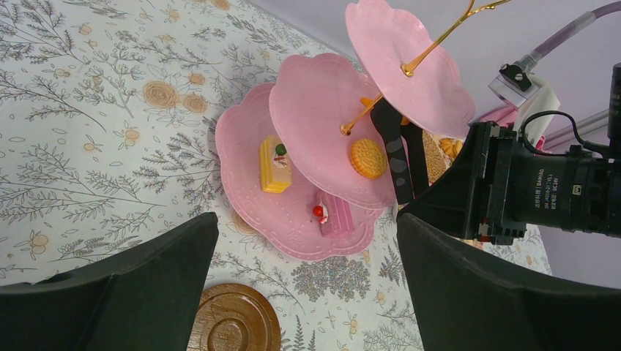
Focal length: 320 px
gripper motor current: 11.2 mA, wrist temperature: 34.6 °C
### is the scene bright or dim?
it's fairly bright, with soft and even light over the table.

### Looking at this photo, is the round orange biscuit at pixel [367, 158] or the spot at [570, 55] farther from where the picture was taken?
The spot at [570, 55].

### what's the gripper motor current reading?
the gripper motor current is 11.2 mA.

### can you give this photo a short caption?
a robot gripper reaches over a tiered pink cake stand holding small sweet treats on a floral tablecloth.

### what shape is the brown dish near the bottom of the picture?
it looks round, though its lower part is cut off by the edge of the photo.

